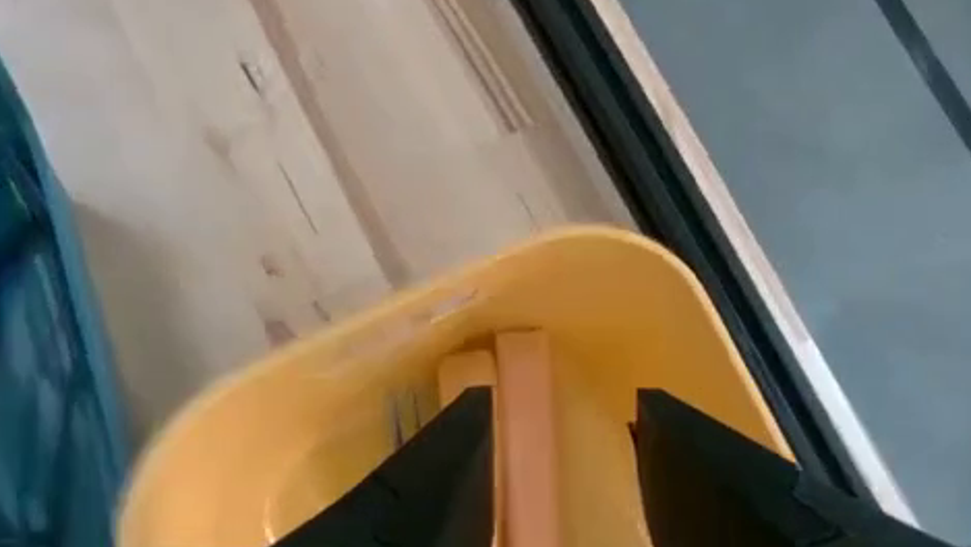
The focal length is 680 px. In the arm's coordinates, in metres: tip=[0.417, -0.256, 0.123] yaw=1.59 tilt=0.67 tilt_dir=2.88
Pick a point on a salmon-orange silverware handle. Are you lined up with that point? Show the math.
Salmon-orange silverware handle: at (522, 440)
Where the gripper would land if lowered straight down: (465, 449)
Offset right in the image ≈ 0.016 m
Offset up in the image ≈ 0.002 m
Image right, in the arm's axes = (cos(yaw), sin(yaw)) = (cos(1.59), sin(1.59)) = (-0.019, 1.000)
Image up, in the arm's axes = (-sin(yaw), cos(yaw)) = (-1.000, -0.019)
Move = offset right × image right + offset up × image up = 0.016 × (-0.019, 1.000) + 0.002 × (-1.000, -0.019) = (-0.002, 0.016) m
Goal = tip + move = (0.417, -0.256) + (-0.002, 0.016) = (0.415, -0.240) m
Length of the move = √((-0.002)² + 0.016²) = 0.016 m
Lined up (within 0.02 m)? 0.016 < 0.02, so yes
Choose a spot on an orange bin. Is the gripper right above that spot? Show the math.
Orange bin: at (611, 307)
Where the gripper would land if lowered straight down: (465, 449)
Offset right in the image ≈ 0.036 m
Offset up in the image ≈ 0.038 m
Image right, in the arm's axes = (cos(yaw), sin(yaw)) = (cos(1.59), sin(1.59)) = (-0.019, 1.000)
Image up, in the arm's axes = (-sin(yaw), cos(yaw)) = (-1.000, -0.019)
Move = offset right × image right + offset up × image up = 0.036 × (-0.019, 1.000) + 0.038 × (-1.000, -0.019) = (-0.039, 0.035) m
Goal = tip + move = (0.417, -0.256) + (-0.039, 0.035) = (0.378, -0.221) m
Length of the move = √((-0.039)² + 0.035²) = 0.052 m
Lined up (within 0.02 m)? 0.052 ≥ 0.02, so no
